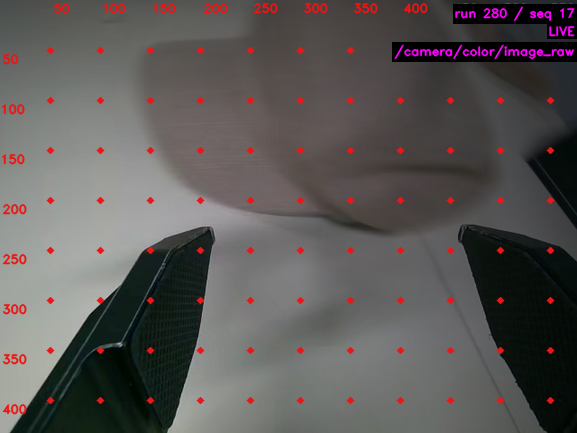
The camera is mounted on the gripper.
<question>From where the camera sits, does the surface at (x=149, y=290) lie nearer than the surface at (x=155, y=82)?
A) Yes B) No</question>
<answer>A)</answer>
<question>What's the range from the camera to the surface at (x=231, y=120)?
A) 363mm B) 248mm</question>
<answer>B)</answer>
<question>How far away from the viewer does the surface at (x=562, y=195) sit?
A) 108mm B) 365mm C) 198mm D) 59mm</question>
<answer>B)</answer>
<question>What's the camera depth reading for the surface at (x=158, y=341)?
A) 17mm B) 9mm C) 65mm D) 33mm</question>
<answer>C)</answer>
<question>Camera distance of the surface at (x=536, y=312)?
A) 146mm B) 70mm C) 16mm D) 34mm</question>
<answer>B)</answer>
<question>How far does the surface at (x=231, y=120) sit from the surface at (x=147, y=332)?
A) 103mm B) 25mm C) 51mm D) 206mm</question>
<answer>D)</answer>
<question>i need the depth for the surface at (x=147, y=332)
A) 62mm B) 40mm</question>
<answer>A)</answer>
